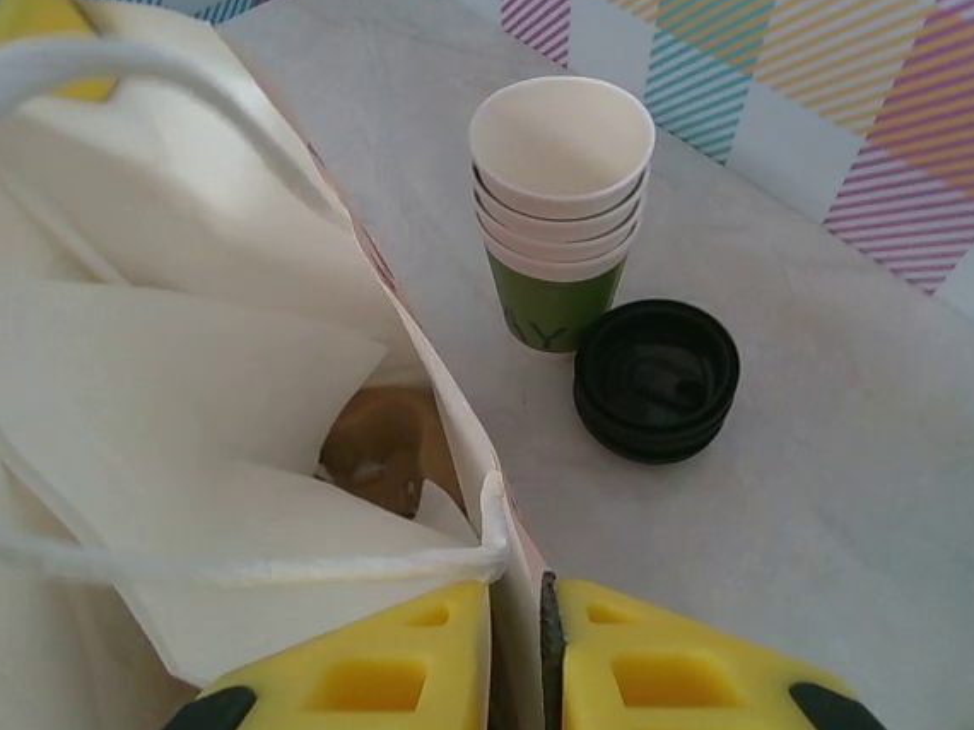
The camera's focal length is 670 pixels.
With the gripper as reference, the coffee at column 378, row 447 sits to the left.
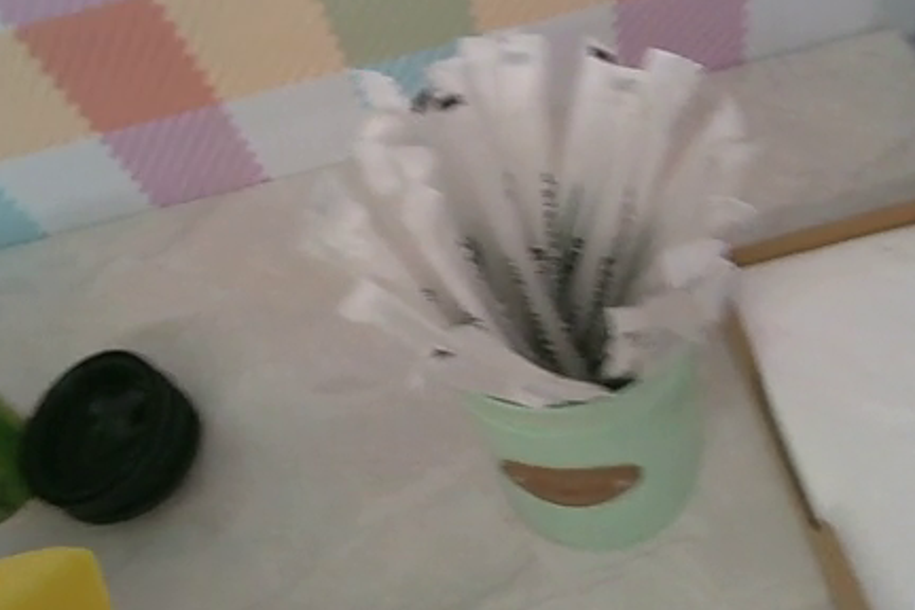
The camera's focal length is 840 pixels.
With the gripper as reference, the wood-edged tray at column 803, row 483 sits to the right.
